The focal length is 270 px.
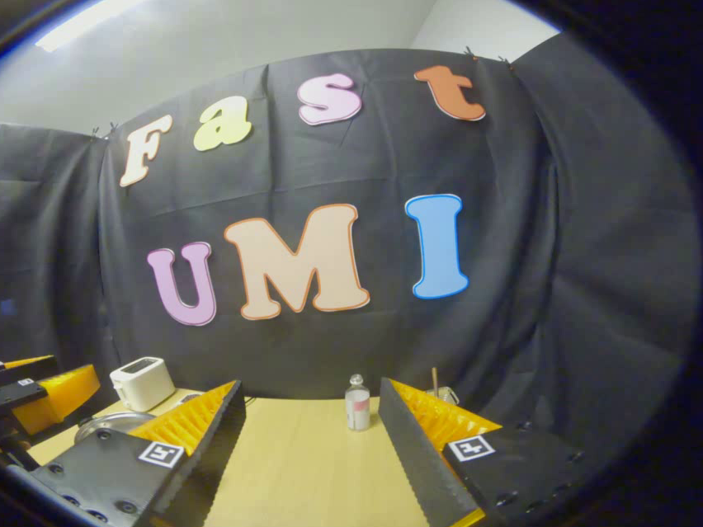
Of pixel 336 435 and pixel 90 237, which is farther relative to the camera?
pixel 90 237

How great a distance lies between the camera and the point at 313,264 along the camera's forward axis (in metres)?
0.724

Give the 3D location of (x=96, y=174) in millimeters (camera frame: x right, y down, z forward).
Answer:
(-1059, -469, 665)

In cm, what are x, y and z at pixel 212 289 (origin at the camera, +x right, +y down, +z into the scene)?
(-43.7, 9.3, 75.0)

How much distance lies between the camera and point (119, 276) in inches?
28.11

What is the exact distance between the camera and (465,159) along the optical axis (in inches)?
25.87

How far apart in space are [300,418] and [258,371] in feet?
0.818

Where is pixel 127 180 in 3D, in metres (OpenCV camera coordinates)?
(-0.834, -0.387, 0.695)

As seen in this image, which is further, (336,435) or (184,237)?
(184,237)

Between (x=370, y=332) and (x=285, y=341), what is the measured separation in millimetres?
259

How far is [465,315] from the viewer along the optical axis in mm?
700

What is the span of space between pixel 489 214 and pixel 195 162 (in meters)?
0.923

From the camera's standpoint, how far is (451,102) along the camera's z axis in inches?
24.86

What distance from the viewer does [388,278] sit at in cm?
72.0

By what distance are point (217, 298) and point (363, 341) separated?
48.0 cm

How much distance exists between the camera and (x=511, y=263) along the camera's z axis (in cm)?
65.9

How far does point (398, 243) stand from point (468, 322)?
1.068 feet

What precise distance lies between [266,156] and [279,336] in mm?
624

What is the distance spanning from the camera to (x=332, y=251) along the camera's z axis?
717 mm

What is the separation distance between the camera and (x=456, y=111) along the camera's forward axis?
635 mm
